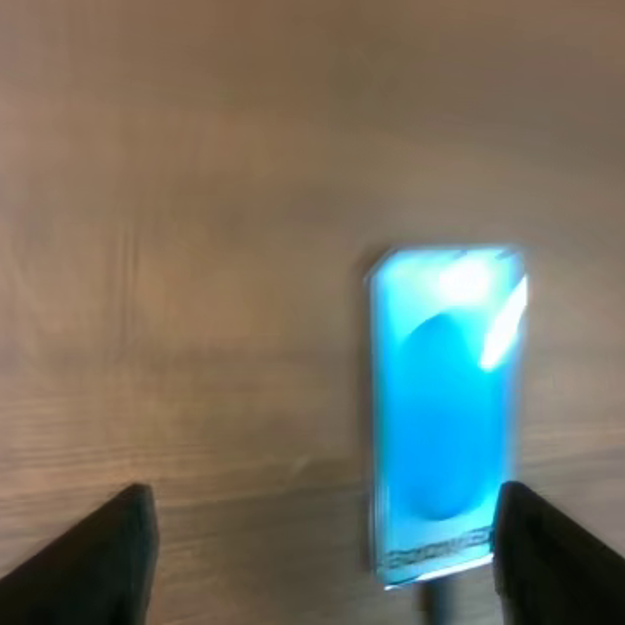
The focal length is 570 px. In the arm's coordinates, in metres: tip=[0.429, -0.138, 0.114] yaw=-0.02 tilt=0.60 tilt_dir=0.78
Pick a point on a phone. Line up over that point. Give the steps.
Phone: at (450, 292)
Spot straight below the gripper: (179, 390)
Gap right in the picture ≈ 0.117 m
Gap up in the picture ≈ 0.037 m
Picture right, in the arm's axes = (cos(yaw), sin(yaw)) = (cos(-0.02), sin(-0.02)) = (1.000, -0.020)
Picture up, in the arm's axes = (-sin(yaw), cos(yaw)) = (0.020, 1.000)
Move = gap right × picture right + gap up × picture up = 0.117 × (1.000, -0.020) + 0.037 × (0.020, 1.000) = (0.118, 0.035) m
Target = tip + move = (0.429, -0.138) + (0.118, 0.035) = (0.547, -0.103) m
Distance to move = √(0.118² + 0.035²) = 0.123 m
Lined up before moving (within 0.02 m)? 0.123 ≥ 0.02, so no
